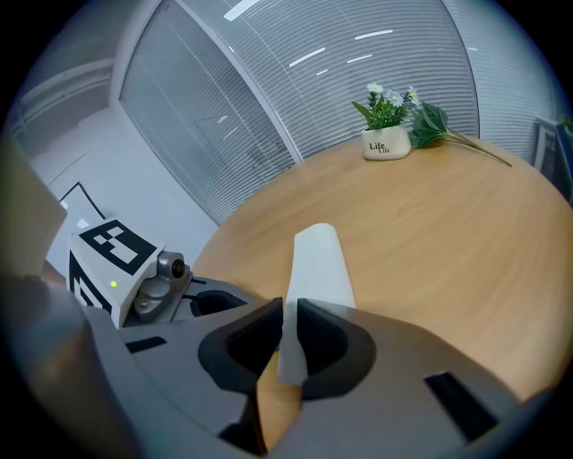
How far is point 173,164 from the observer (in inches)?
38.62

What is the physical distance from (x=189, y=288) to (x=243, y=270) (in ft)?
0.44

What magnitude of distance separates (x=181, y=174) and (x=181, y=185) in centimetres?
13.0

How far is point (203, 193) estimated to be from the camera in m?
1.13

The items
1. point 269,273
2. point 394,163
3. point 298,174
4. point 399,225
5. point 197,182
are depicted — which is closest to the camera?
point 399,225

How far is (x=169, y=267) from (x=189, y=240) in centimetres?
135.5

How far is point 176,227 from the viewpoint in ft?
3.56

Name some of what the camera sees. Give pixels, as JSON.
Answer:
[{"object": "pale glasses case", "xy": [315, 255]}]

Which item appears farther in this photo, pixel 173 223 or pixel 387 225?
pixel 173 223

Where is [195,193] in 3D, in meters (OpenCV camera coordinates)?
(-0.908, -0.360, 1.153)

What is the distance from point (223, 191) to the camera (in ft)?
3.49

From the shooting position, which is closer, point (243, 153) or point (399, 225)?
point (399, 225)

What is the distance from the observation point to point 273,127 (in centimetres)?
66.4

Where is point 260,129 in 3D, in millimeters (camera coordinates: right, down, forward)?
(-167, -594, 686)

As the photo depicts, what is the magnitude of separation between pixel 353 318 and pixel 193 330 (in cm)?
8.2

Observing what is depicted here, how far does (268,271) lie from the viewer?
0.22m

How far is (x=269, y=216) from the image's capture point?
37.3 centimetres

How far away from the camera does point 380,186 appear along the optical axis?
22.6cm
